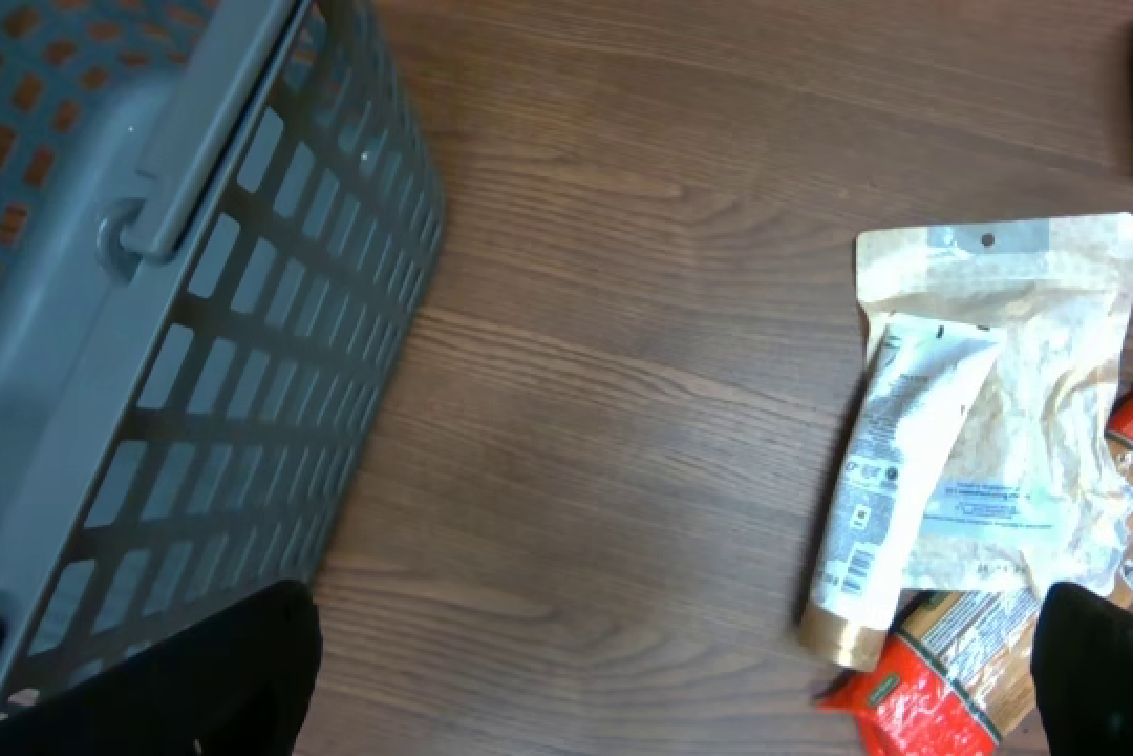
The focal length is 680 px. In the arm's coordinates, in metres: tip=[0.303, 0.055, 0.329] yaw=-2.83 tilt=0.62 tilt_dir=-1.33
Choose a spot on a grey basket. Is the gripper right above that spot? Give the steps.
Grey basket: pixel (219, 185)
Spot straight below the gripper: (641, 518)
Error right in the image ≈ -0.119 m
Error up in the image ≈ 0.099 m
Image right, in the arm's axes = (cos(yaw), sin(yaw)) = (cos(-2.83), sin(-2.83)) = (-0.952, -0.307)
Image up, in the arm's axes = (-sin(yaw), cos(yaw)) = (0.307, -0.952)
Move = error right * image right + error up * image up = -0.119 * (-0.952, -0.307) + 0.099 * (0.307, -0.952) = (0.144, -0.058) m
Goal = tip + move = (0.303, 0.055) + (0.144, -0.058) = (0.447, -0.003) m
Distance to move = sqrt(0.144^2 + (-0.058)^2) = 0.155 m
Lined up (within 0.02 m)? 0.155 >= 0.02, so no
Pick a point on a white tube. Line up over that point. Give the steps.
White tube: pixel (938, 353)
Spot straight below the gripper: (641, 518)
Error right in the image ≈ 0.177 m
Error up in the image ≈ 0.099 m
Image right, in the arm's axes = (cos(yaw), sin(yaw)) = (cos(-2.83), sin(-2.83)) = (-0.952, -0.307)
Image up, in the arm's axes = (-sin(yaw), cos(yaw)) = (0.307, -0.952)
Move = error right * image right + error up * image up = 0.177 * (-0.952, -0.307) + 0.099 * (0.307, -0.952) = (-0.138, -0.149) m
Goal = tip + move = (0.303, 0.055) + (-0.138, -0.149) = (0.165, -0.094) m
Distance to move = sqrt((-0.138)^2 + (-0.149)^2) = 0.203 m
Already lined up (within 0.02 m)? 0.203 >= 0.02, so no
